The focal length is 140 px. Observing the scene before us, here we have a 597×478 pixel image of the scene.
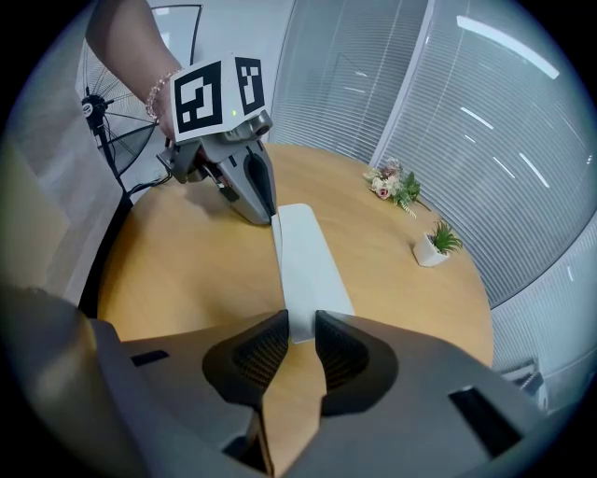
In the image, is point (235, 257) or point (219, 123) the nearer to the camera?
point (219, 123)

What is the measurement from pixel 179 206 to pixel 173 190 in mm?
72

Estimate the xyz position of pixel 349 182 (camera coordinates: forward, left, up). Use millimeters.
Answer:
(403, -153, 173)

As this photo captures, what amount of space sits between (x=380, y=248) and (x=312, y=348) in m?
0.191

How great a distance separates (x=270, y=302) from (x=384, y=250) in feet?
0.679

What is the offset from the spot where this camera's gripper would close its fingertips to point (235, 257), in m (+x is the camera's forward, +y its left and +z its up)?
(0.057, 0.072, 0.030)

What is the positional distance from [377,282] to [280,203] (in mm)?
208

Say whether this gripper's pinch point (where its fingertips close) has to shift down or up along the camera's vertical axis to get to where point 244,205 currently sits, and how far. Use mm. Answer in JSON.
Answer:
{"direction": "up", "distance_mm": 95}

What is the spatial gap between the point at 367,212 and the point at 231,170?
28.4 cm

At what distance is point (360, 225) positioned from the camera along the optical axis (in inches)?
10.26

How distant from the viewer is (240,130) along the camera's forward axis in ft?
0.398

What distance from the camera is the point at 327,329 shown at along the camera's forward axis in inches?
3.08

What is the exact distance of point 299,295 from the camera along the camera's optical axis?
14.9 centimetres

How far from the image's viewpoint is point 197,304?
116 millimetres

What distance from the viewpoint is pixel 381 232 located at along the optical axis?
26.1 centimetres

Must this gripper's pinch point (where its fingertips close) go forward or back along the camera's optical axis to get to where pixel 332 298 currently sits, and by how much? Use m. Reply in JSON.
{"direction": "forward", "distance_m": 0.044}

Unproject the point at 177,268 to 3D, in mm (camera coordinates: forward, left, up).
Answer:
(134, 144, -35)

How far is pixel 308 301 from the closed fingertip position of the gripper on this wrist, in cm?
4.5

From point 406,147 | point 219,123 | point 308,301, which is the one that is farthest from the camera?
point 406,147

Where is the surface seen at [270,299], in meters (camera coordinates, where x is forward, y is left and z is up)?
(0.139, 0.030, -0.063)

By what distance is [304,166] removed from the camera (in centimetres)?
41.5

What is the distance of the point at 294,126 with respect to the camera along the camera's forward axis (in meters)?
1.030

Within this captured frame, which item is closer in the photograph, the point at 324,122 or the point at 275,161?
the point at 275,161

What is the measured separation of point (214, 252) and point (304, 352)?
0.151m

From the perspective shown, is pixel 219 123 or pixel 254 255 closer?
pixel 219 123

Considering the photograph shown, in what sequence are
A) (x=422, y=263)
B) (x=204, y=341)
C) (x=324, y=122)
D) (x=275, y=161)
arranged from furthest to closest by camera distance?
(x=324, y=122), (x=275, y=161), (x=422, y=263), (x=204, y=341)

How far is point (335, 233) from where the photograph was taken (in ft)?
0.749
